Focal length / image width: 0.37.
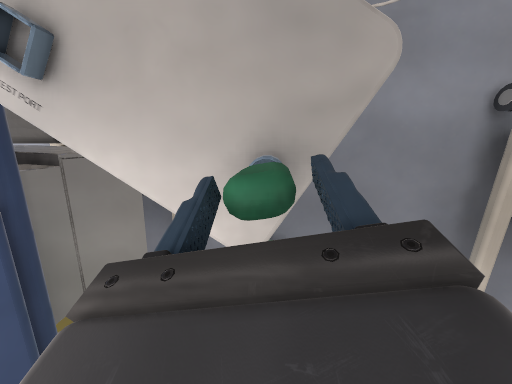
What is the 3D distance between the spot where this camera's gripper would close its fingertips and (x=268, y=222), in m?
0.094

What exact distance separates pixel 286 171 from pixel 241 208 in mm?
39

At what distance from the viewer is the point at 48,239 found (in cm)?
49.3

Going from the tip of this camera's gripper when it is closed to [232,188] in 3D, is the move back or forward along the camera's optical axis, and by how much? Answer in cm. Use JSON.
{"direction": "back", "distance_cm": 3.8}

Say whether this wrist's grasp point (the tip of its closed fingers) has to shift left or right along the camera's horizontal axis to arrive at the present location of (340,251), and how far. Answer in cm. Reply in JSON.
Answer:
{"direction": "right", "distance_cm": 1.9}

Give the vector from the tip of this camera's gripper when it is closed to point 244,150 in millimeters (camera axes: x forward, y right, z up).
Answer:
(65, -17, 34)

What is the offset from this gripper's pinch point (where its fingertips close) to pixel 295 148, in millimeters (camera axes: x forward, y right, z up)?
(59, 36, 34)

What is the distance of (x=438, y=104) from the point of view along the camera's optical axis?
2.873 feet

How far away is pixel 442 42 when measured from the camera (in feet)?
2.703

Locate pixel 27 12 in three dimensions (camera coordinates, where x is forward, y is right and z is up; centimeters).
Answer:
(20.9, -23.4, 18.4)

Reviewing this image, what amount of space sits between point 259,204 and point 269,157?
0.087 m

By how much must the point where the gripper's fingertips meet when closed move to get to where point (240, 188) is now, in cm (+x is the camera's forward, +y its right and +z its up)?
(-4.1, -1.4, -0.9)

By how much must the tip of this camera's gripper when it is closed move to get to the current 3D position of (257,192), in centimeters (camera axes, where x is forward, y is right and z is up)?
(-4.4, -0.4, -1.1)

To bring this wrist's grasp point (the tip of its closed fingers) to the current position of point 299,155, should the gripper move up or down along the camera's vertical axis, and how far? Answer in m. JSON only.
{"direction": "up", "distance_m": 0.027}

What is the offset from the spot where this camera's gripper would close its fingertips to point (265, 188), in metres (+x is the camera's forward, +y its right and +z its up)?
(-0.044, 0.000, -0.009)

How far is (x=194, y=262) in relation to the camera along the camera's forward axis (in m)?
0.067

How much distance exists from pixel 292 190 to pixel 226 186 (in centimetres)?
3.9

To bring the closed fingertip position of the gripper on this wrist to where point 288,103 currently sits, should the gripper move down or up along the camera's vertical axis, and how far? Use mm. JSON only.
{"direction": "up", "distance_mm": 77}

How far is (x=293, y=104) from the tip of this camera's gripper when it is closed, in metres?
0.096

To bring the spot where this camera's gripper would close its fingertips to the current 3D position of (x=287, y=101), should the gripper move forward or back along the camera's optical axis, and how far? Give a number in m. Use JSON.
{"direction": "forward", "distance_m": 0.049}
